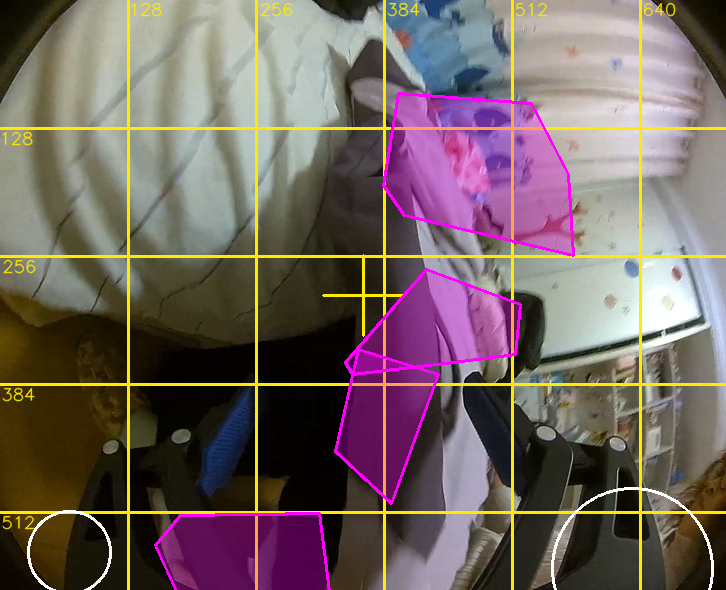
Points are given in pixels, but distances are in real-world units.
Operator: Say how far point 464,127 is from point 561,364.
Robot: 1386 mm.
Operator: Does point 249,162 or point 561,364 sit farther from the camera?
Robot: Point 561,364.
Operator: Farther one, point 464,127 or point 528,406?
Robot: Point 528,406.
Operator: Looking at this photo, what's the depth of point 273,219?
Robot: 163 mm.
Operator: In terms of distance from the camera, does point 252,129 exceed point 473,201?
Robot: Nope.
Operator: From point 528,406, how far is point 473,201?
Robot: 1170 mm.
